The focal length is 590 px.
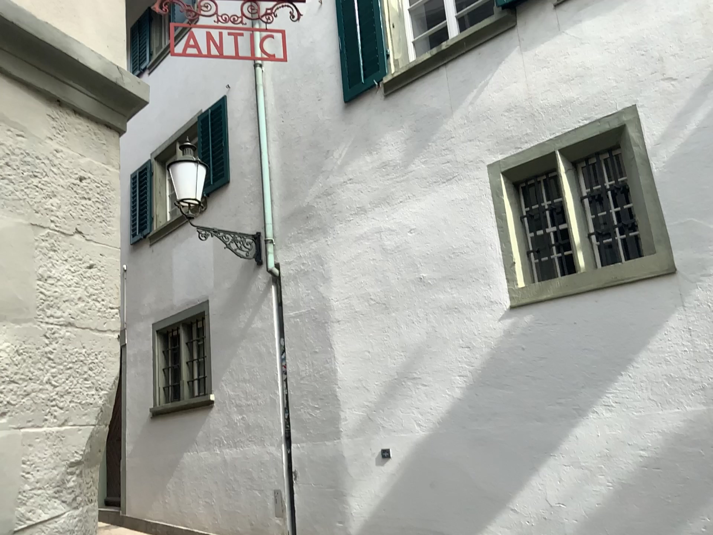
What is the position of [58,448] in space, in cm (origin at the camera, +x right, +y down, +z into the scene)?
(-83, 51, 169)

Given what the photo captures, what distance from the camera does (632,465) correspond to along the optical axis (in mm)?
4164

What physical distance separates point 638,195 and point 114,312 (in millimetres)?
3860

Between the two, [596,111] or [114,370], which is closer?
[114,370]

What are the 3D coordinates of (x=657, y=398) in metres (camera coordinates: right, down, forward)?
(2.12, 0.90, 4.11)

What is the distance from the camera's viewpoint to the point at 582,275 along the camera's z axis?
4605mm

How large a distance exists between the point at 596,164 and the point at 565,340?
4.57 ft

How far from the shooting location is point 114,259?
2.01 metres

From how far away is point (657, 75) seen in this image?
438 centimetres

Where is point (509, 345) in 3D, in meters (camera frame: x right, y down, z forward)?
(1.32, 0.65, 4.95)

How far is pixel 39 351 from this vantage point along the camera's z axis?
67.2 inches

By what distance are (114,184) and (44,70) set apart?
416mm

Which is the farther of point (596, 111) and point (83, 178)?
point (596, 111)

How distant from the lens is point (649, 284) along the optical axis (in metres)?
4.25

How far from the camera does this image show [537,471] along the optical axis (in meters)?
4.63

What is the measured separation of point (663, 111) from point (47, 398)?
4.38 meters

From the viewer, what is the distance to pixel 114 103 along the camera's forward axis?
2.11m

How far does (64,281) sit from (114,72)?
0.77 metres

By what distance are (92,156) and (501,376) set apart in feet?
12.6

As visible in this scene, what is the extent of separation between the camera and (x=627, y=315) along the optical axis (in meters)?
4.33
